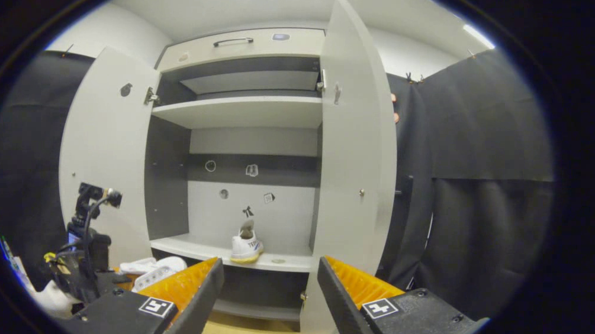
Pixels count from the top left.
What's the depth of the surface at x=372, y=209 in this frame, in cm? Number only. 15.8
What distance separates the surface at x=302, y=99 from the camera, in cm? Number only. 42.0
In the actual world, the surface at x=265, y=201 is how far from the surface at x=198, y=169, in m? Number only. 0.302
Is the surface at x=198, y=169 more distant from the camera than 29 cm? Yes
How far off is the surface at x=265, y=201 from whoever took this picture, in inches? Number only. 26.4
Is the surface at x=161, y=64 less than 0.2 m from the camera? No
